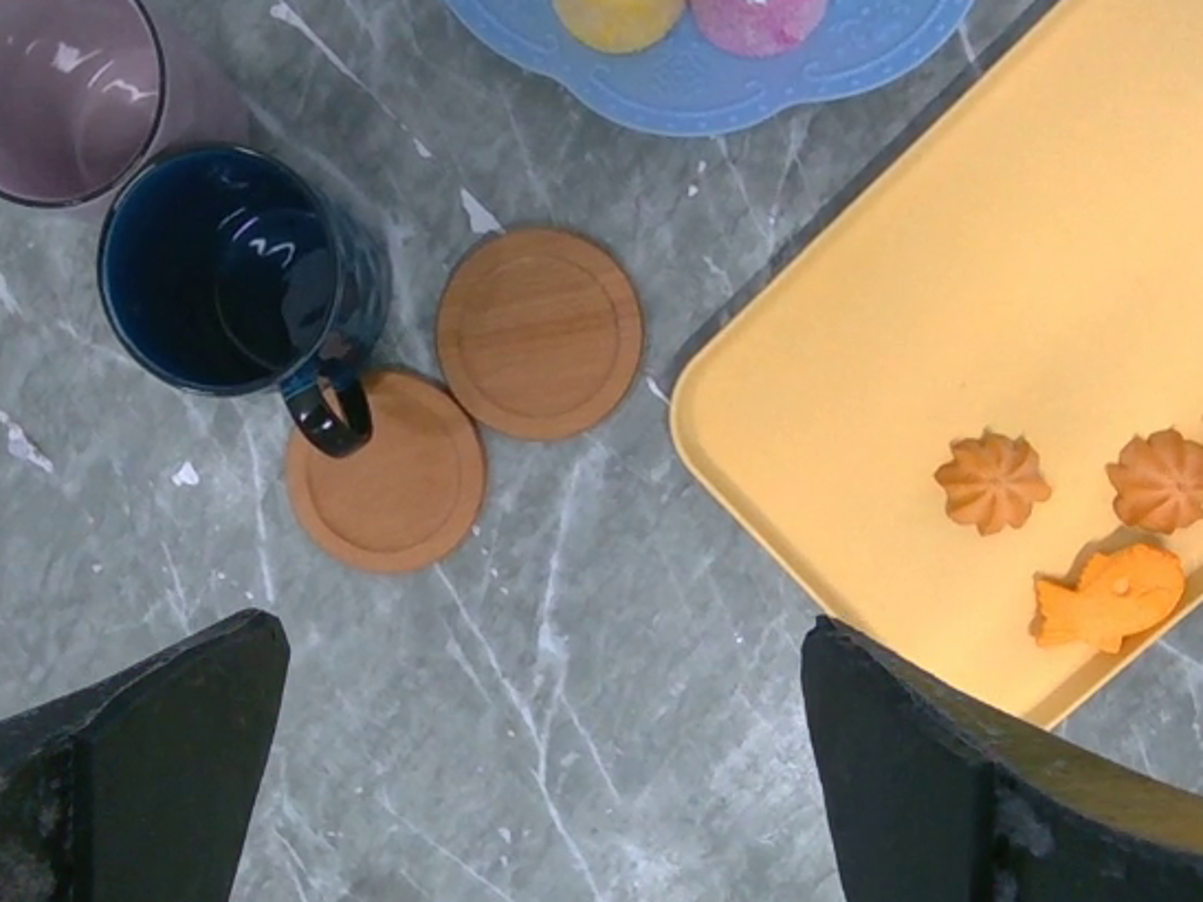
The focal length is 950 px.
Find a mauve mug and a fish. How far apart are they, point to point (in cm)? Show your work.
Mauve mug: at (69, 84), depth: about 39.2 cm
Fish: at (1131, 584), depth: about 39.1 cm
Offset across the image: about 48.8 cm
Depth offset = 39.2 - 39.1 = 0.1 cm
Total distance = sqrt(offset across the image^2 + depth offset^2) = sqrt(48.8^2 + 0.1^2) = 48.8 cm
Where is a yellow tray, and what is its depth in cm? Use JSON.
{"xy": [1197, 205], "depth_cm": 38.5}
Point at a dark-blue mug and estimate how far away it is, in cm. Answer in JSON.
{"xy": [245, 276], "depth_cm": 41.5}
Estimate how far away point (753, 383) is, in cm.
40.8
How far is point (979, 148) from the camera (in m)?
0.388
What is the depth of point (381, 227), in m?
0.415
